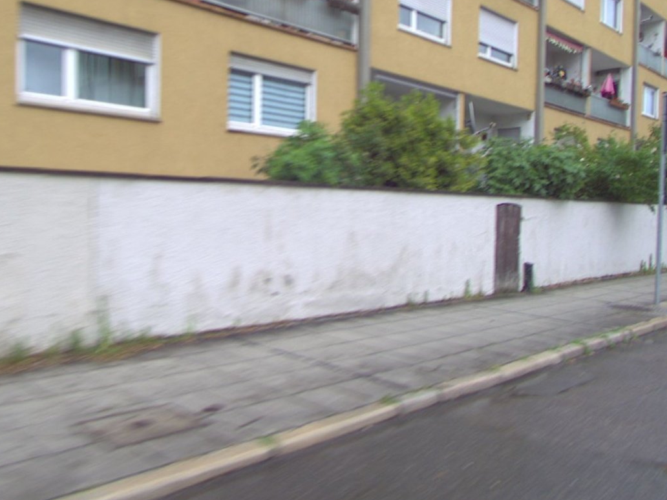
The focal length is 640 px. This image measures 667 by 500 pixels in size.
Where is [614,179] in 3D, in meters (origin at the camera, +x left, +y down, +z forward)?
(-7.03, -1.72, 17.24)

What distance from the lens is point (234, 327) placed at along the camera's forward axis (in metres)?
7.53

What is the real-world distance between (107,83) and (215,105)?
6.39 feet

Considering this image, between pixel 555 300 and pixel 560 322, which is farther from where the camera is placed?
pixel 555 300

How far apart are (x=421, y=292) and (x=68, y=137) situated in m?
5.95

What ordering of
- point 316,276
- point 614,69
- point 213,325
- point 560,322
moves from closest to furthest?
point 213,325, point 316,276, point 560,322, point 614,69

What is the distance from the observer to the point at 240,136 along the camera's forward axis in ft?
38.3

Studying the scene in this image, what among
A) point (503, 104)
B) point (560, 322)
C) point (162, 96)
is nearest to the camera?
point (560, 322)

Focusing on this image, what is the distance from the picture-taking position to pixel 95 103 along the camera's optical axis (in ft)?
31.2

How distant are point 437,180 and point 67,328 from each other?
7491mm

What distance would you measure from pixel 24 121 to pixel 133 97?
2315mm

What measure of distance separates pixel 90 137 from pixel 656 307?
976 centimetres

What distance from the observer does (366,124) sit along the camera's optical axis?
413 inches

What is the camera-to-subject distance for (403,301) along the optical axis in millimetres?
10236

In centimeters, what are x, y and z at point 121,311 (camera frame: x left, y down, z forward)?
(219, 62, 641)

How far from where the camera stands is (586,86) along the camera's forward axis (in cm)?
2389

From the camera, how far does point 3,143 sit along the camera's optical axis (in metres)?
8.34

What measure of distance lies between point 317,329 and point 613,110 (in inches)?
891

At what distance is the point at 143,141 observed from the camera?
398 inches

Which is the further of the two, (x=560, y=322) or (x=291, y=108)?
(x=291, y=108)

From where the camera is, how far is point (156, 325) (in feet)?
22.1

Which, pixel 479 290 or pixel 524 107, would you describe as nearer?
pixel 479 290

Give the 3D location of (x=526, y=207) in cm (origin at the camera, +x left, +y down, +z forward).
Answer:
(-382, -84, 1346)
